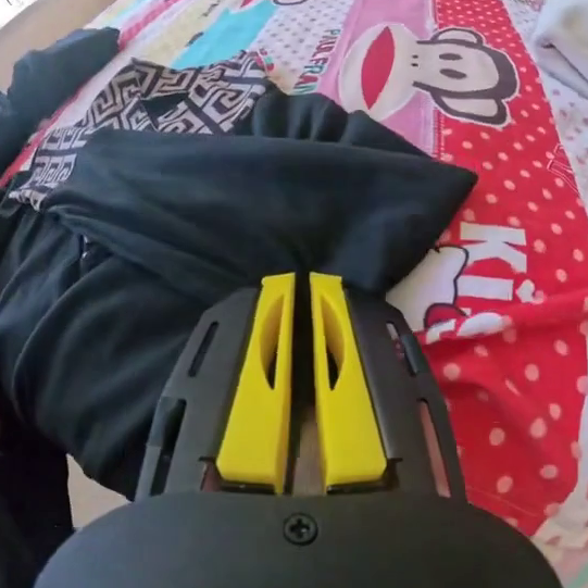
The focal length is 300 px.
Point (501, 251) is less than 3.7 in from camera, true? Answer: No
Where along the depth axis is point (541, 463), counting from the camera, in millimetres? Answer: About 90 mm
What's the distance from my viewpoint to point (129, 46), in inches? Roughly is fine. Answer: About 17 in
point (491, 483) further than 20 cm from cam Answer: No
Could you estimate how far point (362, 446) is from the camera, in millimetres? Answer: About 63 mm
